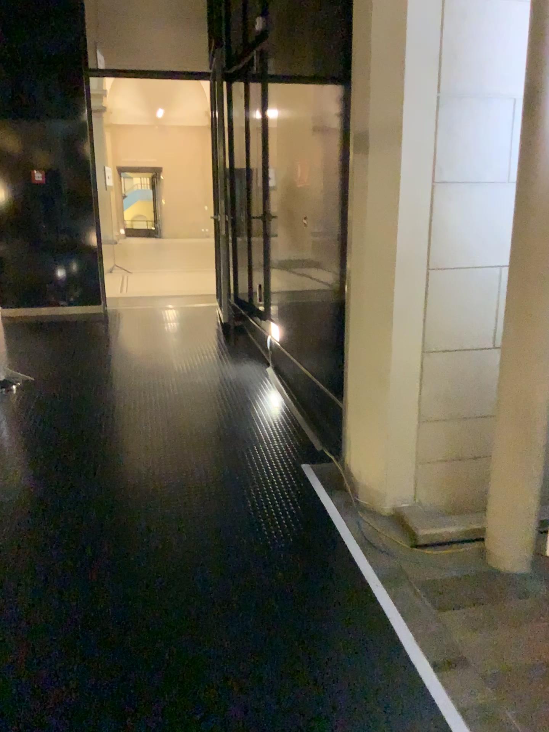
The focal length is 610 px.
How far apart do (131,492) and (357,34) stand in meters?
2.42

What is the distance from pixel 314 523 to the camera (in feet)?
9.22

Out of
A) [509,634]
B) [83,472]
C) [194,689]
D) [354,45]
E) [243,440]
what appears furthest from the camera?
[243,440]

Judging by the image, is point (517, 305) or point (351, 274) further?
point (351, 274)

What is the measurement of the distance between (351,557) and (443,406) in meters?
0.96

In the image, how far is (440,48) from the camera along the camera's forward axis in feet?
8.71

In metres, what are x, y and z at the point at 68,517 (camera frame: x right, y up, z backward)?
(-0.96, -0.75, -2.85)

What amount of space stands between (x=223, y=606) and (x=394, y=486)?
123 cm

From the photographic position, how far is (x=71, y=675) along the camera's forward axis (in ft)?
6.41

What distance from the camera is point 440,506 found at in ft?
10.4

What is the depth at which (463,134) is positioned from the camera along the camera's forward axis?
9.06ft

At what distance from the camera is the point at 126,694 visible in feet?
6.19

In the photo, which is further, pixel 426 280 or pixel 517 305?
pixel 426 280

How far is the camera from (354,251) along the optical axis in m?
2.94

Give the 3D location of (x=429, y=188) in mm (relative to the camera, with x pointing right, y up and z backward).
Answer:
(713, 775, -2783)

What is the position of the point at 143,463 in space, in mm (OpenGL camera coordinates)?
(-726, -587, -3385)

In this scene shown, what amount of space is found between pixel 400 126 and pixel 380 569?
1.95 metres

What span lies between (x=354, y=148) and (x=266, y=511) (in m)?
1.76

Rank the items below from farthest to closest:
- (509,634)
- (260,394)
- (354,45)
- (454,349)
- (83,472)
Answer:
1. (260,394)
2. (83,472)
3. (454,349)
4. (354,45)
5. (509,634)

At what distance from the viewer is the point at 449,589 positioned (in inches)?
99.8

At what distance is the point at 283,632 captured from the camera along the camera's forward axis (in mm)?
2148

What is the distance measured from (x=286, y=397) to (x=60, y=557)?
216 centimetres

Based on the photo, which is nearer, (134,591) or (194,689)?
(194,689)
